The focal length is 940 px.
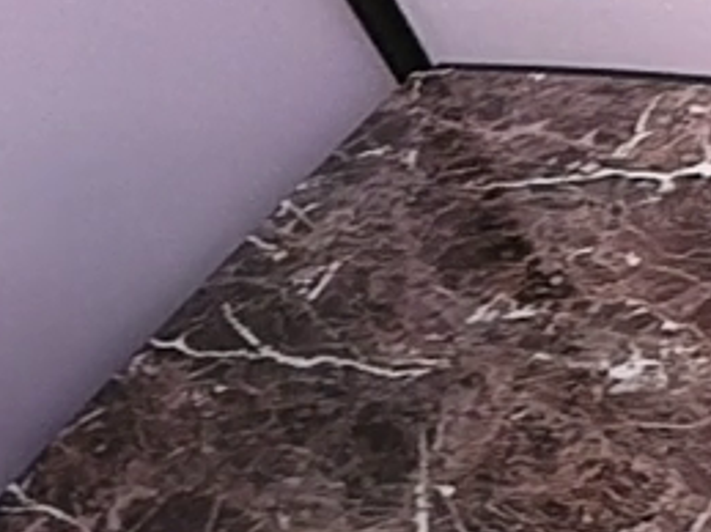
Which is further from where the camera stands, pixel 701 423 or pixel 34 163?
pixel 34 163

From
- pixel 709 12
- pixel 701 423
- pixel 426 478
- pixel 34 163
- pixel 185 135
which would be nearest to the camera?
pixel 701 423

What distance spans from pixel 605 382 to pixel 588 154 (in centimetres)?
20.7

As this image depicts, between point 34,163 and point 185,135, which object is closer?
point 34,163

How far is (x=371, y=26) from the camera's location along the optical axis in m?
0.868

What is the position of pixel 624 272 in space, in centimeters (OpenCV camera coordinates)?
(15.3, 0.2, 52.3)

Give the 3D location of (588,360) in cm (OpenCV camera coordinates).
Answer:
(12.4, 4.8, 48.6)

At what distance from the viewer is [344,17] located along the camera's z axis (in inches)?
34.16

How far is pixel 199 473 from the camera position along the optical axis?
1.894 feet

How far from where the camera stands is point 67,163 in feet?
2.365

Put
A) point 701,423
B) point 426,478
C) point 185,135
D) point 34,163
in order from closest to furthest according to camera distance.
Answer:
point 701,423
point 426,478
point 34,163
point 185,135

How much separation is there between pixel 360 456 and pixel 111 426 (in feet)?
0.788

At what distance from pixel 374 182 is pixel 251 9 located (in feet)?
0.662

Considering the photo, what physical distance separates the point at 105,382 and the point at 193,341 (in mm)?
87

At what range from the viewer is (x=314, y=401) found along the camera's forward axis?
57.4 centimetres

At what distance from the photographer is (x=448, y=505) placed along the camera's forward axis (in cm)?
46.0

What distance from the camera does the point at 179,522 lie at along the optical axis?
55.2 centimetres

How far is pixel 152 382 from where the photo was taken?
0.685m

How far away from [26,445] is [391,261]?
34.0cm

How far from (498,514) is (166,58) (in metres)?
0.489

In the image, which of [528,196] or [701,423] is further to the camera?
[528,196]

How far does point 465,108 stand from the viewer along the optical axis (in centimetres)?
75.8

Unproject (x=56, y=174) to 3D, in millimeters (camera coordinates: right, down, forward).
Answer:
(-234, -76, 716)
